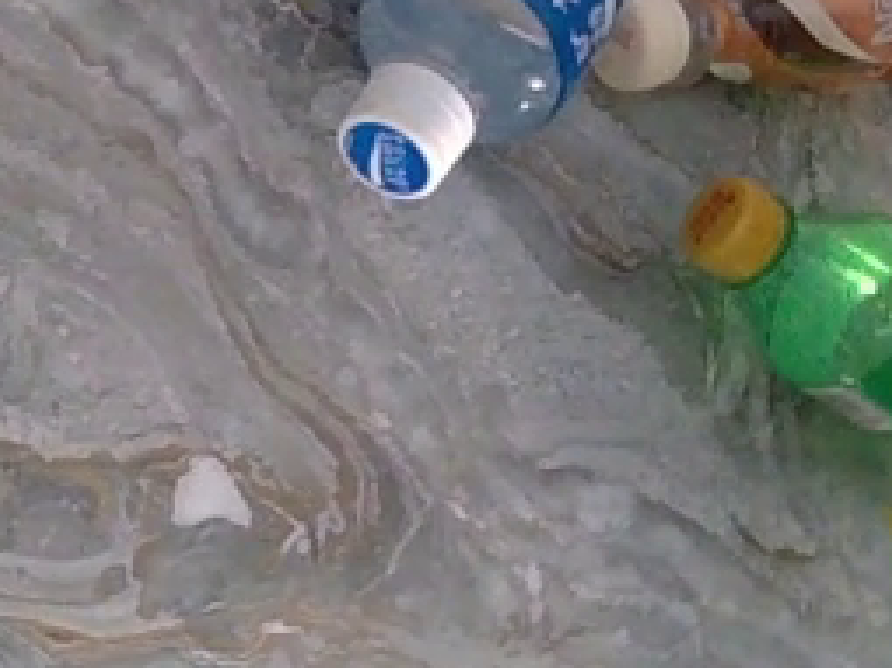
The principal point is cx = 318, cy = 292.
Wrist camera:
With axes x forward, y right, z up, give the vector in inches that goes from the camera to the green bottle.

16.1, 6.5, -0.3

